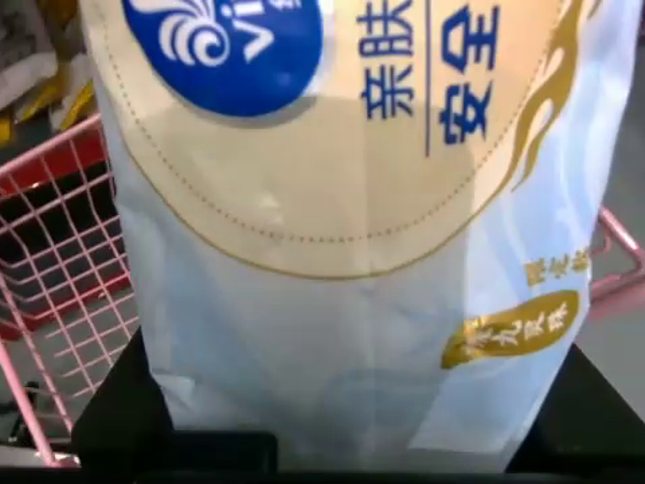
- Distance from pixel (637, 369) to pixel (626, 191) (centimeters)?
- My estimate is 50 cm.
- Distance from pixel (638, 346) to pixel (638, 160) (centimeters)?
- My estimate is 55 cm.
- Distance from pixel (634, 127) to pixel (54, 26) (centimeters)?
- My estimate is 154 cm.
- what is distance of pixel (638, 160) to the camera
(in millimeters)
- It's roughly 1375 mm from the lens.
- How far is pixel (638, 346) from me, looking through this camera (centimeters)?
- About 120 cm.
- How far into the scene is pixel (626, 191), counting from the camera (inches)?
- Approximately 52 in.
